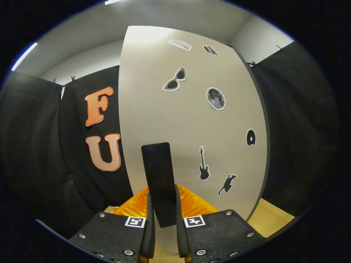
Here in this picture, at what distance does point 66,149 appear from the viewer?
685 millimetres

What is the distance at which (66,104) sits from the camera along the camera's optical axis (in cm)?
71.7

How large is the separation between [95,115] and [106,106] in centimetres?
12.1

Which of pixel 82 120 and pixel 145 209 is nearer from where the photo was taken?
pixel 145 209

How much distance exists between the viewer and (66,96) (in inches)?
28.43

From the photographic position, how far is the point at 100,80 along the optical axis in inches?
29.82

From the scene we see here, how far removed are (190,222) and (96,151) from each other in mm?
892

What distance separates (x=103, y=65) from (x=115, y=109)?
22.53 inches

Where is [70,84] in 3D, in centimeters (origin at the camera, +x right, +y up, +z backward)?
(-99.8, 54.7, -73.5)

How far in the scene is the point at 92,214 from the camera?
1.997 ft

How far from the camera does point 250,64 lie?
0.93 metres

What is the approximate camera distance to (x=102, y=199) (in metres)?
0.69

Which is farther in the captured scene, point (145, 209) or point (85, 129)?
point (85, 129)

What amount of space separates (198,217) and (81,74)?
1.35 meters

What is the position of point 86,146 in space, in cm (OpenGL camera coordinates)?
(-67.4, -12.4, -72.5)

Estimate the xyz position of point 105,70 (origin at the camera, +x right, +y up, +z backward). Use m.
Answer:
(-0.579, 0.610, -0.766)

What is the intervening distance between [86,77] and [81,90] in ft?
0.49

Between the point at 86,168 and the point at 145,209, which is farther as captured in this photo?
the point at 86,168

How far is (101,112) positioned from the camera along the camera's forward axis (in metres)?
0.74

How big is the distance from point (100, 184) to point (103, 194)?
11.4 cm

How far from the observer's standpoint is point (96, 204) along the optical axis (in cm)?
67.2
